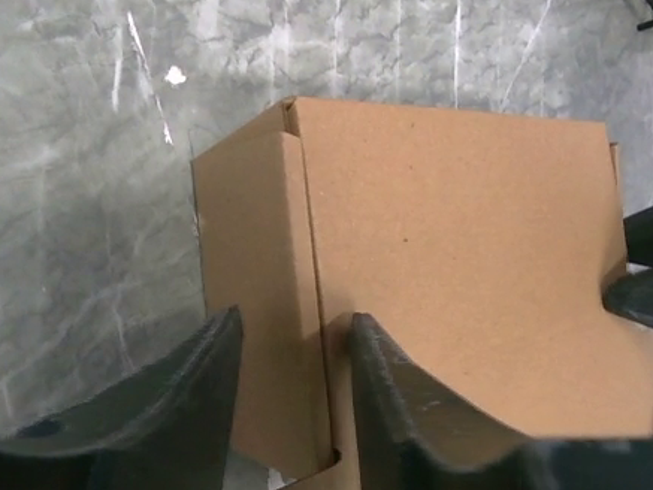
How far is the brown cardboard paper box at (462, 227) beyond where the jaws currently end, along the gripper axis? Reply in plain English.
Along where the gripper points, the separation between its tips and the brown cardboard paper box at (462, 227) is 41mm.

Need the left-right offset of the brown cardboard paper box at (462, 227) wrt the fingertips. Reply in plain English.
To be in line with the brown cardboard paper box at (462, 227), the fingertips should slide 50mm to the right.

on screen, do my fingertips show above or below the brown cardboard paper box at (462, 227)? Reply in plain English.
The fingertips appear below the brown cardboard paper box at (462, 227) in the frame.

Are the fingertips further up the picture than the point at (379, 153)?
No.

